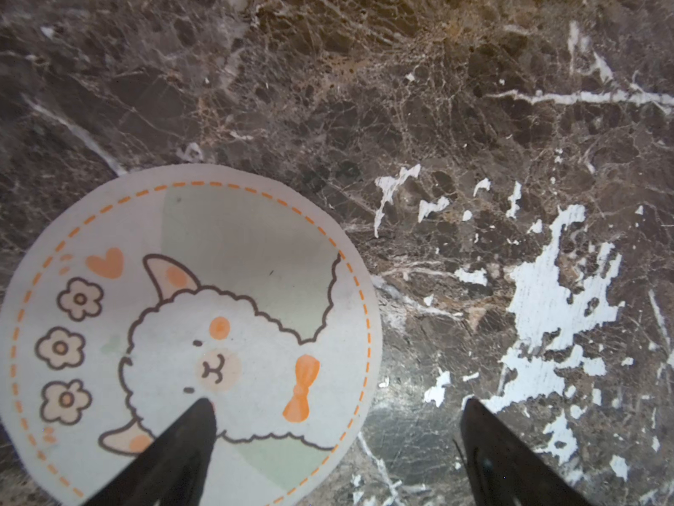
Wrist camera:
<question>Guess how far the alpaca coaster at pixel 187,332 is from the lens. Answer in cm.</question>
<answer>Approx. 13.7 centimetres.</answer>
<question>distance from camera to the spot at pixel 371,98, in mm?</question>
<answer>Approx. 145 millimetres.</answer>
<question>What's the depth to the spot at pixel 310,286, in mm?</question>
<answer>Approx. 146 millimetres.</answer>
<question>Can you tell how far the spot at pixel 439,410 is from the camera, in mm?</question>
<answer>Approx. 177 millimetres.</answer>
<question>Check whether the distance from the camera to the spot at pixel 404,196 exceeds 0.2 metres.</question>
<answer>No.</answer>
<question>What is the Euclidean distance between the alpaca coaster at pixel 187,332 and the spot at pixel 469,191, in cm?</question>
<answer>Approx. 16.5 centimetres.</answer>
